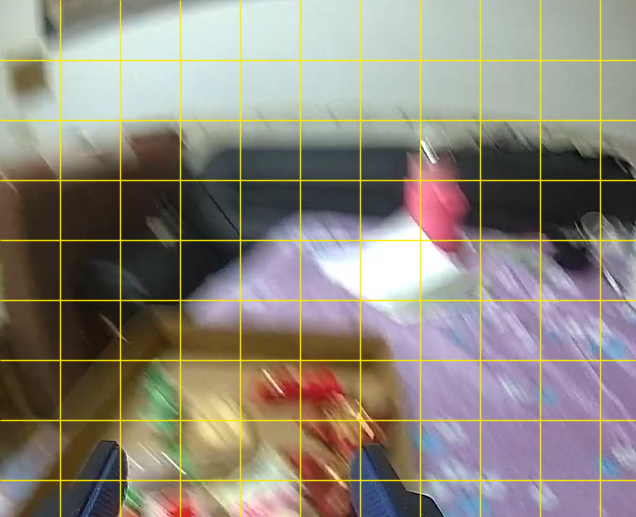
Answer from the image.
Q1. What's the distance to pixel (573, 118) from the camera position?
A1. 1.62 m

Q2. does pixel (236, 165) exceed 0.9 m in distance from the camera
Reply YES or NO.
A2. YES

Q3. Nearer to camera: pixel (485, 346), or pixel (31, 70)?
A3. Pixel (485, 346)

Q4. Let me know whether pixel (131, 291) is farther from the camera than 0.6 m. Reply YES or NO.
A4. YES

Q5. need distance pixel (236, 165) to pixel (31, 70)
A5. 1.42 m

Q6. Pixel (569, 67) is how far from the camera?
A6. 1.56 m

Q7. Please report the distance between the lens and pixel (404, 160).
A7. 1.64 m

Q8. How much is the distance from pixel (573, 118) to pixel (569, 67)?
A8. 0.22 m

